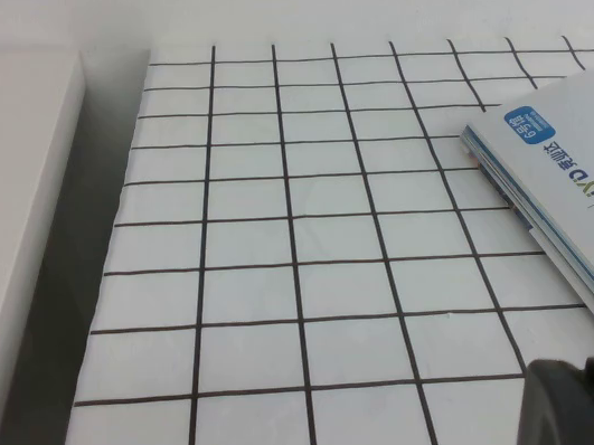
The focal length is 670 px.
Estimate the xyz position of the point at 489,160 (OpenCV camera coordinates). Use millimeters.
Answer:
(119, -39, 419)

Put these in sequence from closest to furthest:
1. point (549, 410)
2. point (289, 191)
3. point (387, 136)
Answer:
1. point (549, 410)
2. point (289, 191)
3. point (387, 136)

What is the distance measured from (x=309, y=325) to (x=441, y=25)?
354 millimetres

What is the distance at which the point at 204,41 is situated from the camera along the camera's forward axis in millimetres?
575

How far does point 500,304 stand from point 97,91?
40.9 cm

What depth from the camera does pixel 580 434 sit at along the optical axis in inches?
3.31

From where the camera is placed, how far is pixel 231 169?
0.436m

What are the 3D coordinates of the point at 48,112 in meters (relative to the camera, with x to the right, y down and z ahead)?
(-0.177, -0.079, 0.493)

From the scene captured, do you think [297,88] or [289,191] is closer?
[289,191]

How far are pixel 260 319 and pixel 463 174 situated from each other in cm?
17.7

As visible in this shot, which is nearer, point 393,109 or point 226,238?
point 226,238

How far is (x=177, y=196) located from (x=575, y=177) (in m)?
0.232

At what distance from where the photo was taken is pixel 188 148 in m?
0.455

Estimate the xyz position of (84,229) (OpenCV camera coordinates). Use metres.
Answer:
(-0.214, 0.008, 0.689)

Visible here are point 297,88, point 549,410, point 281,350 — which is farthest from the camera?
point 297,88

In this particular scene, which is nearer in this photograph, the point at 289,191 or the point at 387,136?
the point at 289,191

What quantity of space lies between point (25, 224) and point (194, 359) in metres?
0.150

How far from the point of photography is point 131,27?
1.849ft

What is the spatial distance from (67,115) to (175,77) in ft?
0.281

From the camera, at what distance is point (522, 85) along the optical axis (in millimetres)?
524

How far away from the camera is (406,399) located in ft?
0.963

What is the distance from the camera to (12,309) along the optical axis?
352 millimetres

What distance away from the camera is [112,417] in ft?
0.942
